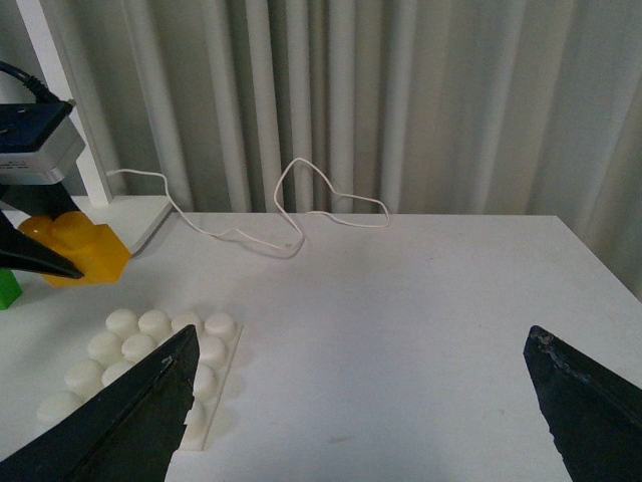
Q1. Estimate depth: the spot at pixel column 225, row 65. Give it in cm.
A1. 52.1 cm or so.

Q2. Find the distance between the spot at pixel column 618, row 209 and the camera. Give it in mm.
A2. Approximately 600 mm.

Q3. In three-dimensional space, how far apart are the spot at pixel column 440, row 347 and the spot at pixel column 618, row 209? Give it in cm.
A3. About 44.3 cm apart.

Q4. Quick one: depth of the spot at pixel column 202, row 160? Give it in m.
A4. It's roughly 0.620 m from the lens.

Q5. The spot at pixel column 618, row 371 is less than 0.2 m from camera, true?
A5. nope

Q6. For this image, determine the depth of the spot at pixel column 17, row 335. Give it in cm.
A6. Maybe 38.2 cm.

